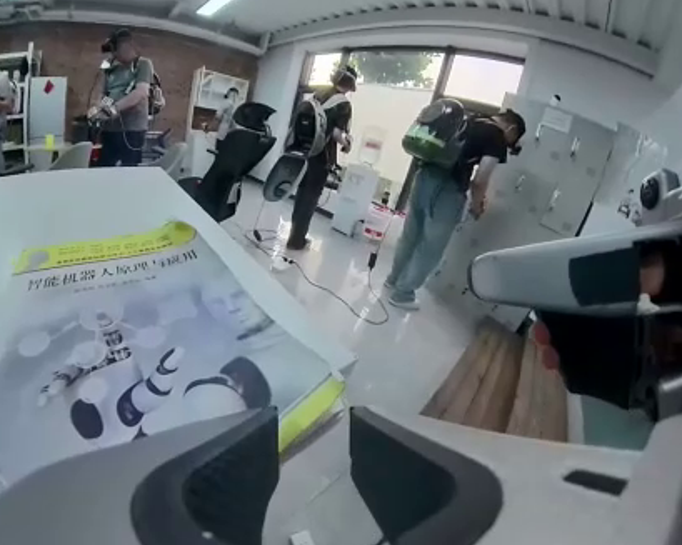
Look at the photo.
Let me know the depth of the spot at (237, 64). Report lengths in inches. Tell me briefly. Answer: Seen from the camera, the spot at (237, 64) lies at a depth of 137.4 in.
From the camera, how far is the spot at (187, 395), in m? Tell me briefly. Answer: Relative to the camera, the spot at (187, 395) sits at a depth of 0.106 m.
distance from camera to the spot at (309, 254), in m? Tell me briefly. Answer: The spot at (309, 254) appears at a camera distance of 2.153 m.
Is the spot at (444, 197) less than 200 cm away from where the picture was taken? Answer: Yes.
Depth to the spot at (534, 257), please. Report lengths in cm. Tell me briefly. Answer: The distance from the camera to the spot at (534, 257) is 9.6 cm.
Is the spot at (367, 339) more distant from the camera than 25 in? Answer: Yes.
